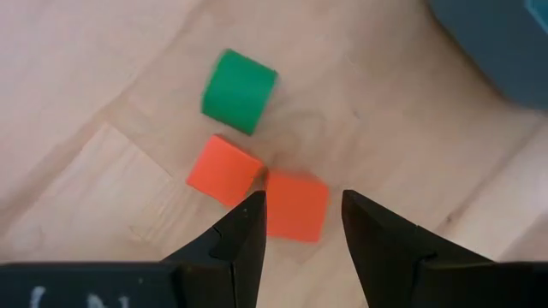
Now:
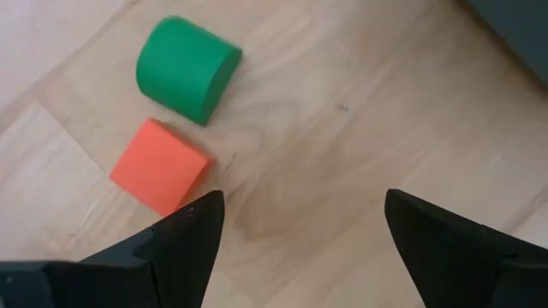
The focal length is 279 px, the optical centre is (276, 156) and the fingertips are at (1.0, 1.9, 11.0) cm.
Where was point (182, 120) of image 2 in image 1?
[232, 130]
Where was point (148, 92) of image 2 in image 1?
[209, 112]
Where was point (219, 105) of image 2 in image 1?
[261, 118]
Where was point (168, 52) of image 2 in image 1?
[229, 82]
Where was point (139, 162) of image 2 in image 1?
[209, 169]
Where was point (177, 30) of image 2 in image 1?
[234, 61]
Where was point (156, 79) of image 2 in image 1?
[218, 102]
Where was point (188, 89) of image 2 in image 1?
[243, 108]
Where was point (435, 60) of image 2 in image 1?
[422, 73]
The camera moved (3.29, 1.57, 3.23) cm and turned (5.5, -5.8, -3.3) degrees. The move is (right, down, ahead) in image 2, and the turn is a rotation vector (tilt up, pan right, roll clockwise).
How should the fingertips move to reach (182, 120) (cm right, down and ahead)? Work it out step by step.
Match in image 1: (232, 130)
Lens distortion: small
With the camera's turn undone = (232, 130) rotated by (-5.5, 5.8, 3.3) degrees = (262, 155)
Disparity in x = 262 − 182 = 80 px
Pixels from centre = 262 − 276 = -14 px
Depth = (focal length × move right − pixels from centre × move ahead) ÷ disparity = (279 × 3.29 − (-14) × 3.23) ÷ 80 = (917.91 − (-45.22)) ÷ 80 = 963.13 ÷ 80 = 12.0 cm
Right of the camera = (x − centre x) × depth ÷ focal length = (182 − 276) × 12.0 ÷ 279 = -4.0 cm
Down from the camera = (y − centre y) × depth ÷ focal length = (120 − 156) × 12.0 ÷ 279 = -1.5 cm
Offset = (right, down, depth) − fingertips = (-4.0, -1.5, 12.0) − (1.0, 1.9, 11.0) = (-5.0, -3.4, 1.0) cm
Between the fingers? no
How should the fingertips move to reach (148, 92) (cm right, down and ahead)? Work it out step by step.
Match in image 1: (209, 112)
Lens distortion: small
With the camera's turn undone = (209, 112) rotated by (-5.5, 5.8, 3.3) degrees = (241, 137)
Disparity in x = 241 − 148 = 93 px
Pixels from centre = 241 − 276 = -35 px
Depth = (focal length × move right − pixels from centre × move ahead) ÷ disparity = (279 × 3.29 − (-35) × 3.23) ÷ 93 = (917.91 − (-113.05)) ÷ 93 = 1030.96 ÷ 93 = 11.1 cm
Right of the camera = (x − centre x) × depth ÷ focal length = (148 − 276) × 11.1 ÷ 279 = -5.1 cm
Down from the camera = (y − centre y) × depth ÷ focal length = (92 − 156) × 11.1 ÷ 279 = -2.5 cm
Offset = (right, down, depth) − fingertips = (-5.1, -2.5, 11.1) − (1.0, 1.9, 11.0) = (-6.1, -4.4, 0.1) cm
Between the fingers? no
